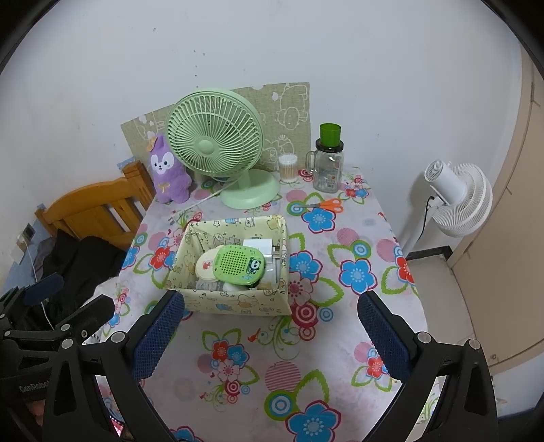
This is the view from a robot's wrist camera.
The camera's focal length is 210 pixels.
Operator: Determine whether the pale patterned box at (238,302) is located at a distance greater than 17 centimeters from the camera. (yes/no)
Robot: Yes
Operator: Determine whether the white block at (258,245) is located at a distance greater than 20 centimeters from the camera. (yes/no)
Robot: Yes
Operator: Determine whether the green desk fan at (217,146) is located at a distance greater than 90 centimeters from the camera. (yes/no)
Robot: No
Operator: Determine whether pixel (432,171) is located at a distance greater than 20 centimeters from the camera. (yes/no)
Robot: Yes
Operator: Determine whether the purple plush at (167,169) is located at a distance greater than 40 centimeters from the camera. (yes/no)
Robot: Yes
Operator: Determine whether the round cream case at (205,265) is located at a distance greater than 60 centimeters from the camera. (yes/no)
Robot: No
